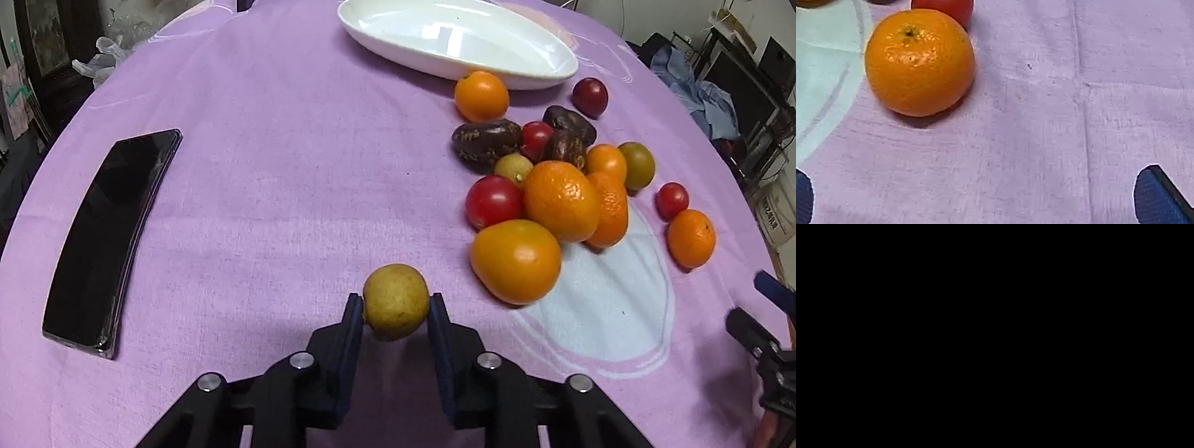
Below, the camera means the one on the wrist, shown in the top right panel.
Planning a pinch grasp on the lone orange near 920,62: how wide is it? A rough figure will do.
about 4cm
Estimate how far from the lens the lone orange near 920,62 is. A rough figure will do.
about 15cm
